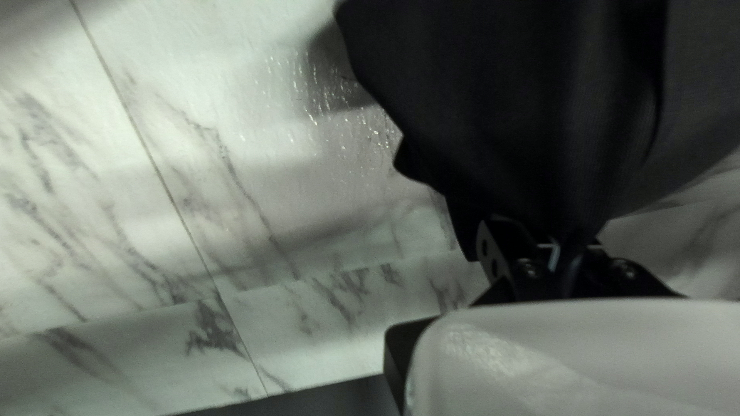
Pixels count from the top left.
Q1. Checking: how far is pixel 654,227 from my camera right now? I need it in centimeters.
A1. Depth: 34.9 cm.

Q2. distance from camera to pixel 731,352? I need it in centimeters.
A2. I'd say 6.9 cm.

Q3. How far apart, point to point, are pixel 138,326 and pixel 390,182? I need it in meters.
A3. Straight line: 0.235 m.

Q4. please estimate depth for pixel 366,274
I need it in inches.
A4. The camera is 13.1 in from pixel 366,274.

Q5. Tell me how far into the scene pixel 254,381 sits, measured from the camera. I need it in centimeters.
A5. 39.8 cm from the camera.

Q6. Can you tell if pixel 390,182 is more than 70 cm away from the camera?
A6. No

